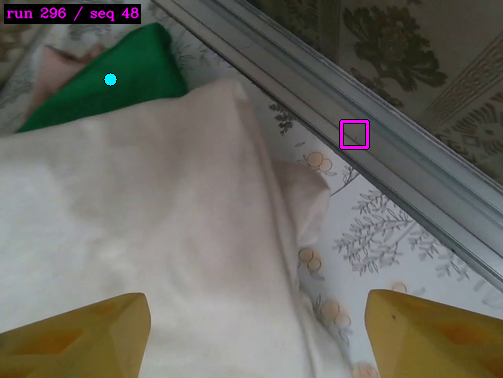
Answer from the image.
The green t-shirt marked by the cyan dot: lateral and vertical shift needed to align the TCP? 8.7 cm to the left, 5.4 cm up
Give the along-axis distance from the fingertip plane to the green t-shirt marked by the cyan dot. Roughly 12.6 cm
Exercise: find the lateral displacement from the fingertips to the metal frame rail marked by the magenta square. 6.2 cm to the right
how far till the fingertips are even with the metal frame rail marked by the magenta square Roughly 11.6 cm
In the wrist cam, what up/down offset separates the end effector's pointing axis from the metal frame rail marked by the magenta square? 2.2 cm up
